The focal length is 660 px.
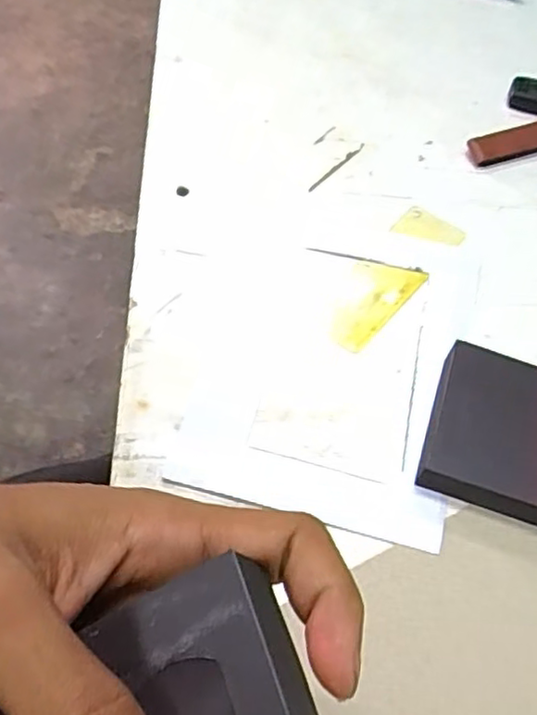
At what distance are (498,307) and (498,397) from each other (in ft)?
0.27

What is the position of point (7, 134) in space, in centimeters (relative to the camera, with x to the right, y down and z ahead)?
(-59.3, -50.6, 156.1)

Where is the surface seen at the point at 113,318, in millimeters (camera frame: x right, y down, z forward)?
(-284, -71, 1235)

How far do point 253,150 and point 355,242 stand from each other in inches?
4.44

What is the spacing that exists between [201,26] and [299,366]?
1.094ft

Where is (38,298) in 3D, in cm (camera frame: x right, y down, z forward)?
(-43.0, -10.9, 126.7)

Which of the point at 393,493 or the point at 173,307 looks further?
the point at 173,307

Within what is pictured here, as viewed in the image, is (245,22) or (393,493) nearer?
(393,493)

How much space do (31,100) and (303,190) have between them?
1404mm

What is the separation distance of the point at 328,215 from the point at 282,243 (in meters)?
0.04

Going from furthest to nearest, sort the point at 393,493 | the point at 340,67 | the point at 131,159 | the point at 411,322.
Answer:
1. the point at 131,159
2. the point at 340,67
3. the point at 411,322
4. the point at 393,493

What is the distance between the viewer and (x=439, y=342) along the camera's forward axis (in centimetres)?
37.4

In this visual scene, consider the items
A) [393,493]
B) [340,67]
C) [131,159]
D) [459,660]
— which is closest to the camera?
[459,660]

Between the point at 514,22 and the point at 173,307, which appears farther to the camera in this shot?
the point at 514,22

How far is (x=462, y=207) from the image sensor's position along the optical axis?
16.84 inches

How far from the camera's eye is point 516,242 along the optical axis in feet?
1.35

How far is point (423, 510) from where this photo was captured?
0.32 m

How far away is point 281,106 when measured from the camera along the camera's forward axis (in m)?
0.49

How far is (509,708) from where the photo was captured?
0.27 metres

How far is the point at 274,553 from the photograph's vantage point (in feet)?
0.55

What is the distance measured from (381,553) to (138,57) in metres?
1.64

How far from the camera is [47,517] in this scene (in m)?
0.16

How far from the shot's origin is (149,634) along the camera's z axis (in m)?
0.15
